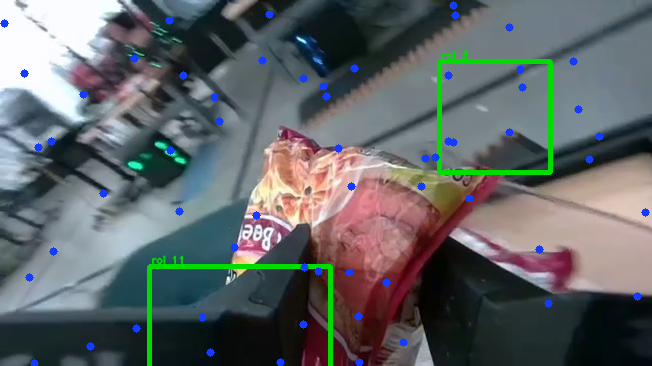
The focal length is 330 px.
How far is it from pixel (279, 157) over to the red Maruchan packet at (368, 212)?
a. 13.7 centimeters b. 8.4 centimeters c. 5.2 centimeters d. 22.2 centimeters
c.
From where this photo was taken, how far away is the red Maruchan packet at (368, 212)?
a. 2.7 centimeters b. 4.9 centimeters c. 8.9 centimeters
c.
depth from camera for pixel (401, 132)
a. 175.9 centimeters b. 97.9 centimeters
a.
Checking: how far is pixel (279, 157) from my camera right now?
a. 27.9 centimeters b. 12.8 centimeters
b.
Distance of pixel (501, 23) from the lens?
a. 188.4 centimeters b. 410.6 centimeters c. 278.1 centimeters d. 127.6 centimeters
a.
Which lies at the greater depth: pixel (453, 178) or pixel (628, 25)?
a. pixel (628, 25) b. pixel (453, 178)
a.
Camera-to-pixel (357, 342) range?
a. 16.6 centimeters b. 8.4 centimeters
b.
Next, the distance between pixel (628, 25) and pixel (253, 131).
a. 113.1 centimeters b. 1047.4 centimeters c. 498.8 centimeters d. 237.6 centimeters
d.
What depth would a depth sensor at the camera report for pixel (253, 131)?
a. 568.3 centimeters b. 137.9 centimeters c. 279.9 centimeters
c.
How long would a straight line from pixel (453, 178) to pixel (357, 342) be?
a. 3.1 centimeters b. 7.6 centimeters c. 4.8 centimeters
c.
